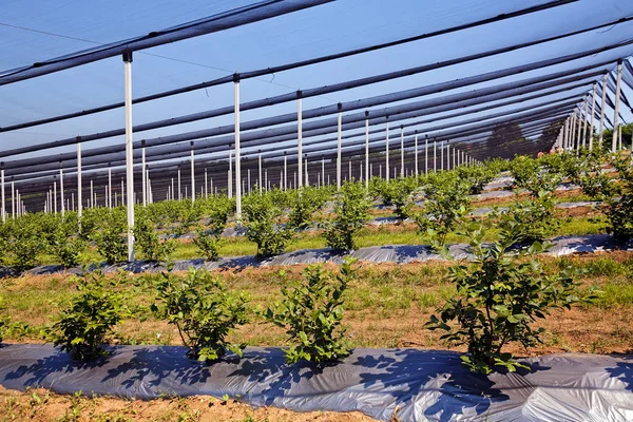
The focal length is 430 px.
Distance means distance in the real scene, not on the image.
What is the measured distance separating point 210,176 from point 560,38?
106 ft

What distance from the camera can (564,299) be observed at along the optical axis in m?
2.63

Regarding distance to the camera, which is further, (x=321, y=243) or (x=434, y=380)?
(x=321, y=243)

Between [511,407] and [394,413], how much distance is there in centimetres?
72

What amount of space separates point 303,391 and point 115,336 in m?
2.81

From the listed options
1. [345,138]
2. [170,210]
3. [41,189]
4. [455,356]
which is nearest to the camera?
[455,356]

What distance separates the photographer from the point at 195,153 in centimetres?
2394

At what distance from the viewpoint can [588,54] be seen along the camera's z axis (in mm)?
11266

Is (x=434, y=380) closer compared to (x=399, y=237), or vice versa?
(x=434, y=380)

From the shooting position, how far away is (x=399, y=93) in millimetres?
13047

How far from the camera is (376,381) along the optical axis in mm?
3146

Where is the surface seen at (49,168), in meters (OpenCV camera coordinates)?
(-14.86, -2.37, 24.11)

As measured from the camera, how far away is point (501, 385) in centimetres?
281

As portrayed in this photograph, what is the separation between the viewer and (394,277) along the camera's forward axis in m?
6.77

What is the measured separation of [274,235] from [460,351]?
5.35m

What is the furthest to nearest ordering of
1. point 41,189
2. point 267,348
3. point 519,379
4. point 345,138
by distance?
point 41,189 > point 345,138 > point 267,348 > point 519,379

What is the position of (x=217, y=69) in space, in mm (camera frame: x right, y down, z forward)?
(-2221, -3196, 9773)

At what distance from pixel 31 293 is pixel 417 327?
26.1ft

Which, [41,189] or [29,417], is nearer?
[29,417]

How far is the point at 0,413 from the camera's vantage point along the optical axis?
362 centimetres

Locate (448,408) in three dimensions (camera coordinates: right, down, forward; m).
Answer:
(0.84, 1.25, 2.74)

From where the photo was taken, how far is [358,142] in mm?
24578

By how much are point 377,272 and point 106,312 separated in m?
4.23
